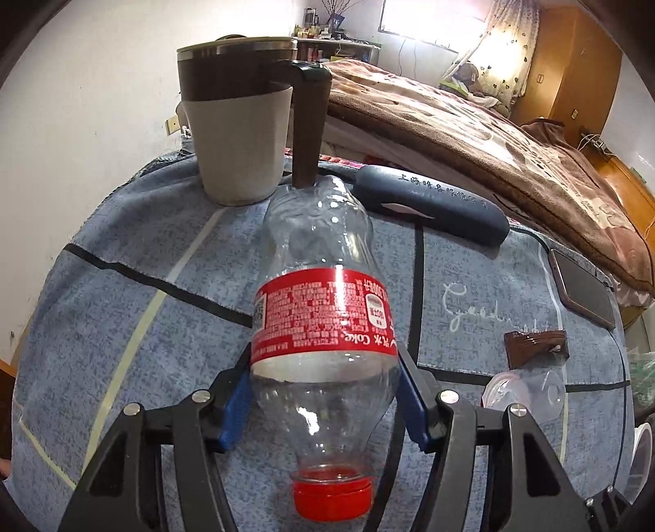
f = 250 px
distance camera to the lidded grey-brown mug (mm) = 133
